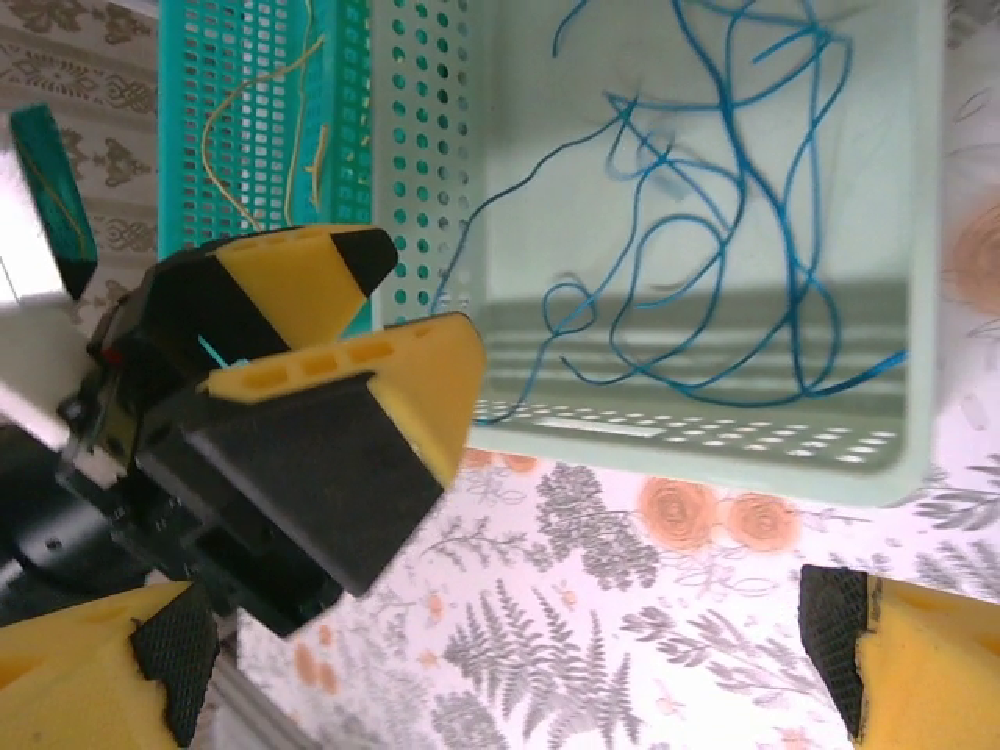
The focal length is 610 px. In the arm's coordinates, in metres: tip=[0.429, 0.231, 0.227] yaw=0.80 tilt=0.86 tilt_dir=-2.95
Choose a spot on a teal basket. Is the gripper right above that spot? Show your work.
Teal basket: at (336, 172)
Where the gripper would land: (798, 490)
Error right in the picture ≈ -0.216 m
Error up in the picture ≈ 0.146 m
Picture right, in the arm's axes = (cos(yaw), sin(yaw)) = (cos(0.80), sin(0.80)) = (0.697, 0.717)
Picture up, in the arm's axes = (-sin(yaw), cos(yaw)) = (-0.717, 0.697)
Move = error right × picture right + error up × picture up = -0.216 × (0.697, 0.717) + 0.146 × (-0.717, 0.697) = (-0.255, -0.053) m
New position = tip + move = (0.429, 0.231) + (-0.255, -0.053) = (0.174, 0.178) m
Length of the move = √((-0.255)² + (-0.053)²) = 0.260 m
Lined up (within 0.02 m)? 0.260 ≥ 0.02, so no
